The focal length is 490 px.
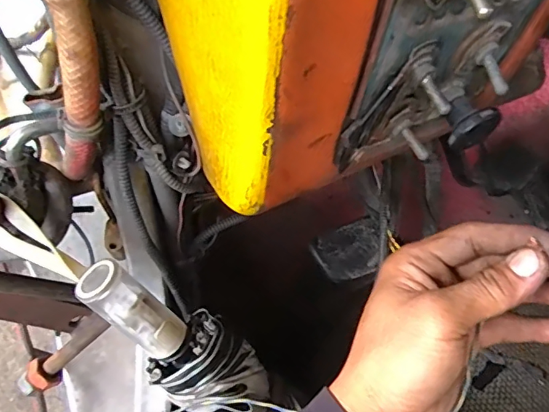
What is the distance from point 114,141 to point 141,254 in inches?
3.80

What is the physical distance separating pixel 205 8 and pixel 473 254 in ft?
0.632

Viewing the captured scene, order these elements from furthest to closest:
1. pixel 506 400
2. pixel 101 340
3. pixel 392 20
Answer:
pixel 101 340, pixel 506 400, pixel 392 20

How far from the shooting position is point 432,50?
20.9cm

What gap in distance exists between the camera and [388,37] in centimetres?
18.5

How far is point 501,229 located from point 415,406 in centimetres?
10.6

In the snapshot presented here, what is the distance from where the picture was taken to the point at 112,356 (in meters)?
0.705

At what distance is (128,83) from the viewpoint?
286mm

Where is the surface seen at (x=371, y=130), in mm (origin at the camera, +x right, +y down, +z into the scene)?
(48, -37, 241)

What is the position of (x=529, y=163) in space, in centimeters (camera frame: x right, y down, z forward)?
(33.8, -5.7, 64.5)

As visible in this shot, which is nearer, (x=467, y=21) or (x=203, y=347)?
(x=467, y=21)

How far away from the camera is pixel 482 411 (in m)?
0.583

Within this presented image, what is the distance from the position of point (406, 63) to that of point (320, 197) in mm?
527

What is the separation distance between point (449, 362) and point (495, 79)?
136 millimetres

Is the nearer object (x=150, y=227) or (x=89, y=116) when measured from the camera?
(x=89, y=116)

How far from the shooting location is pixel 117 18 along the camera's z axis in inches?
11.20

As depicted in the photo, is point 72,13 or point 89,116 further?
point 89,116

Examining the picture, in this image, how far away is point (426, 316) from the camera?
0.241m

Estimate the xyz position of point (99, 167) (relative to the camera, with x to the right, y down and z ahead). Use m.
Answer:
(-0.119, -0.026, 0.333)

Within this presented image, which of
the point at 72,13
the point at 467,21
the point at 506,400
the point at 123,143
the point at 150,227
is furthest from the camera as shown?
the point at 506,400

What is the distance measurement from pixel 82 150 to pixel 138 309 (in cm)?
10.7

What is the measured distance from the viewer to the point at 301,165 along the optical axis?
9.31 inches

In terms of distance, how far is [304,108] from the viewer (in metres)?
0.194
